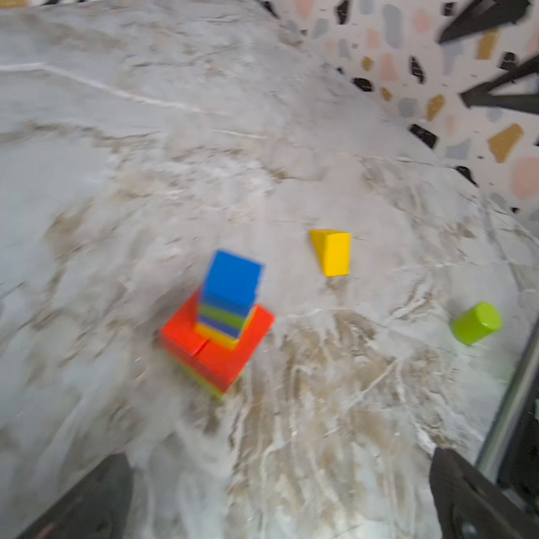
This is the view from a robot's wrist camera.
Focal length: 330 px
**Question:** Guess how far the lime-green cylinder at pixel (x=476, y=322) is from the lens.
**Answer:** Estimated at 12.9 inches.

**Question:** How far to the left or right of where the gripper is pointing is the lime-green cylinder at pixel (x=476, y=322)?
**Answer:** Estimate: 7.7 inches right.

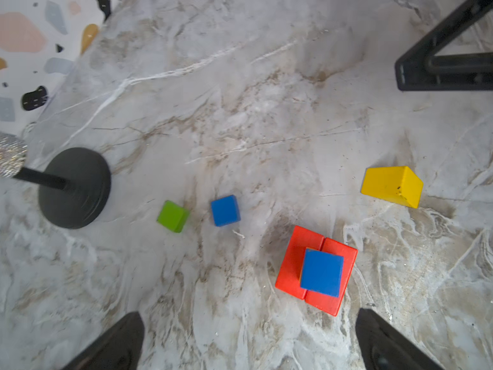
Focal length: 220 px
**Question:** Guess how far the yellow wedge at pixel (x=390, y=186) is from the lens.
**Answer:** Estimated at 8.7 inches.

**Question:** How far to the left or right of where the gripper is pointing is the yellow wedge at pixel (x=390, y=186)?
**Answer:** Estimate: 5.7 inches right.

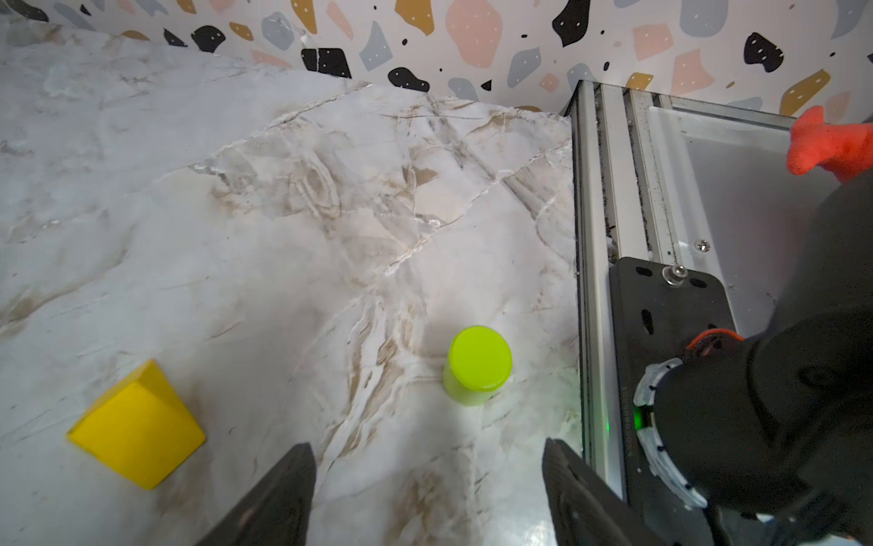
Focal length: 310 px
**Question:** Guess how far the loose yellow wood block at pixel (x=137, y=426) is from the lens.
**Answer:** Estimated at 5.4 inches.

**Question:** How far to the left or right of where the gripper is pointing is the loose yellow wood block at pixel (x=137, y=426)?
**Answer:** Estimate: 5.2 inches left.

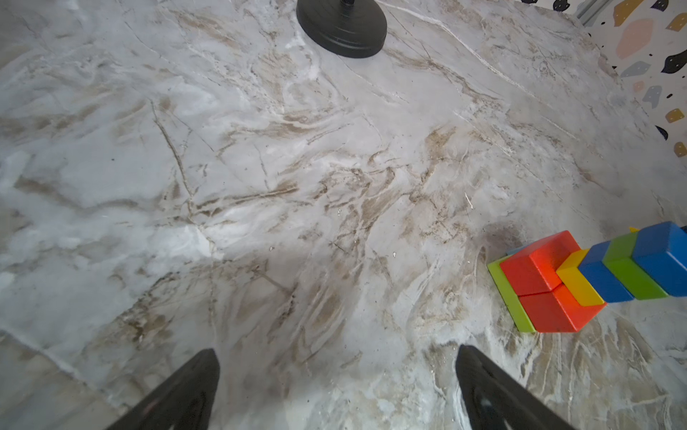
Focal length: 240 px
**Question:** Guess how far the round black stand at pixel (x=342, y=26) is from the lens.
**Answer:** Estimated at 11.0 inches.

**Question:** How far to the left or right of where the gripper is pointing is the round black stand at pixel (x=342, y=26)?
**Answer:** Estimate: 0.3 inches right.

